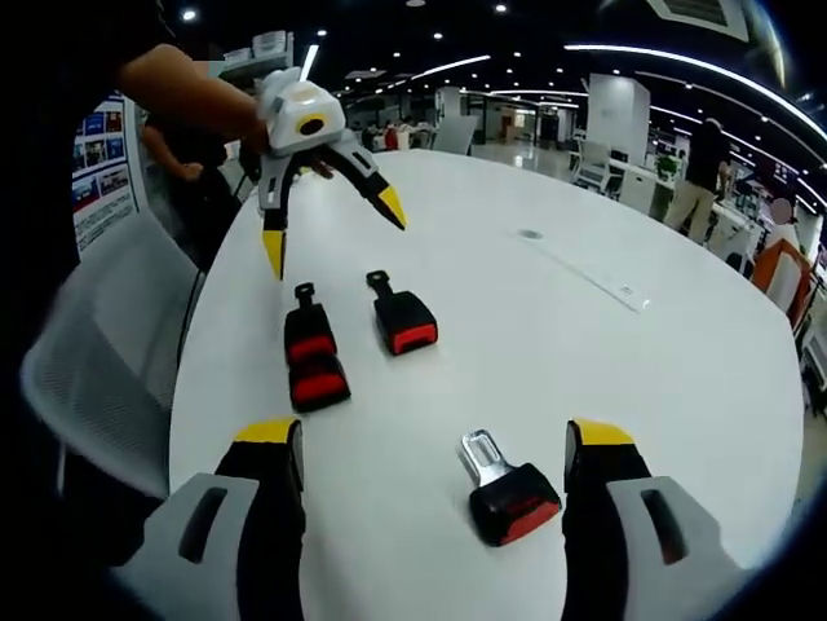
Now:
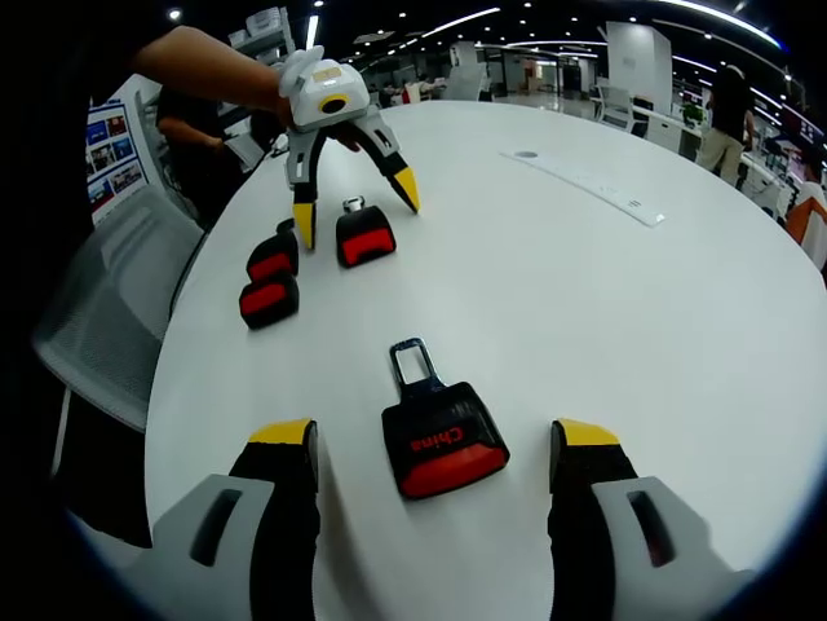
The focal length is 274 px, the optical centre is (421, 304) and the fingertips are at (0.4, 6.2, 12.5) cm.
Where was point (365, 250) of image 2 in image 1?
[410, 341]
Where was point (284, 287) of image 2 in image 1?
[339, 377]
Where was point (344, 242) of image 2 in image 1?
[395, 334]
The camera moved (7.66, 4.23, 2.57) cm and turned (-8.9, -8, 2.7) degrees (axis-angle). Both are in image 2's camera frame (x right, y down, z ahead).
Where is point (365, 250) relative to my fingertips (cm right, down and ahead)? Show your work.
In image 1: (410, 341)
Lens distortion: small
Corrected for the turn = (410, 341) rotated by (8.9, 8, -2.7) degrees = (449, 298)
Disparity in x = 449 - 365 = 84 px
Pixels from centre = 449 - 421 = 28 px
Depth = (focal length × move right - pixels from centre × move ahead) / disparity = (274 × 7.66 - 28 × 2.57) / 84 = (2098.84 - 71.96) / 84 = 2026.88 / 84 = 24.1 cm
Right of the camera ≈ -5.1 cm
Down from the camera ≈ -4.9 cm
From the fingertips = (right, down, depth) - fingertips = (-5.1, -4.9, 24.1) - (0.4, 6.2, 12.5) = (-5.5, -11.1, 11.6) cm
Between the fingers? no
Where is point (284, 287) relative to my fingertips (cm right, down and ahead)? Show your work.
In image 1: (339, 377)
Lens distortion: too large to triangulate
Estimated depth ≈ 20.1 cm
Right of the camera ≈ -11.0 cm
Down from the camera ≈ -1.4 cm
From the fingertips = (right, down, depth) - fingertips = (-11.0, -1.4, 20.1) - (0.4, 6.2, 12.5) = (-11.4, -7.6, 7.6) cm
Between the fingers? no
